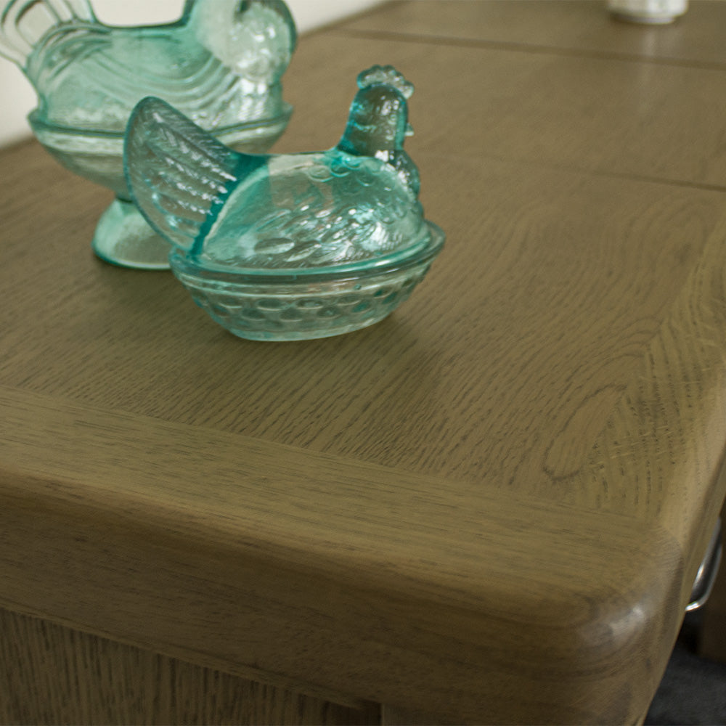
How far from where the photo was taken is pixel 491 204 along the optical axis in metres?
0.65

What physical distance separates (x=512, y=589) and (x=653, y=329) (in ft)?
0.70

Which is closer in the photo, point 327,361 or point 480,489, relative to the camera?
point 480,489

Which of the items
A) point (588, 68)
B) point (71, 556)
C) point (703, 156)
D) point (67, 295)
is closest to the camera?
point (71, 556)

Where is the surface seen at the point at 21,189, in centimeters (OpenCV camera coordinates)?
(-26, -13, 70)

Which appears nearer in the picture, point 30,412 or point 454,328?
point 30,412

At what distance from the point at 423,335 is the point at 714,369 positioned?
14 centimetres

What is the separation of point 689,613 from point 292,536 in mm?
1030

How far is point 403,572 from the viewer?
12.3 inches

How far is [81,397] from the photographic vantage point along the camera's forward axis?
417 millimetres

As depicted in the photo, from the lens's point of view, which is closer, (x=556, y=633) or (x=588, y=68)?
(x=556, y=633)

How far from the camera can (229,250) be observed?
42cm

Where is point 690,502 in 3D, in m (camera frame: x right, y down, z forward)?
(0.12, 0.05, 0.35)

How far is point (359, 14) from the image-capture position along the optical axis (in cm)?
141

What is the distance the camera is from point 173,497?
35cm

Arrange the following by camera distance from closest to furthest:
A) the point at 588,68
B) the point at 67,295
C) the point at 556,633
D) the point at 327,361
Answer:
the point at 556,633
the point at 327,361
the point at 67,295
the point at 588,68

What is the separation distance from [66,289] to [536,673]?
349 mm

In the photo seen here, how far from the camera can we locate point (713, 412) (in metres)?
0.40

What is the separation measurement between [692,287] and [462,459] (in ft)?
0.73

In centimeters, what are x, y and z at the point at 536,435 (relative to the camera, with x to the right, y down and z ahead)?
(7, 3, 38)

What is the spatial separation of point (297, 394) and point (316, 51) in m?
0.84

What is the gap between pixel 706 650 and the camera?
115 centimetres

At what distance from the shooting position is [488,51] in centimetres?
117
